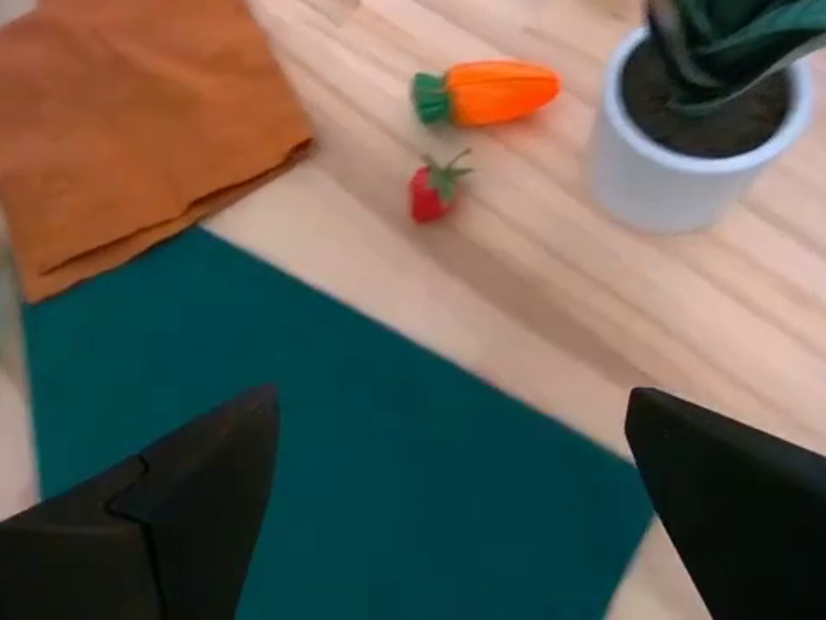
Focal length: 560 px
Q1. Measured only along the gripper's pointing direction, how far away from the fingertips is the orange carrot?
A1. About 10.7 inches

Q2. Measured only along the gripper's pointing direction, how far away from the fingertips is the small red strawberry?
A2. About 9.6 inches

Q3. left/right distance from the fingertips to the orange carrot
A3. Right: 1.9 inches

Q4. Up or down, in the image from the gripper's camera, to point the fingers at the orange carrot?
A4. Up

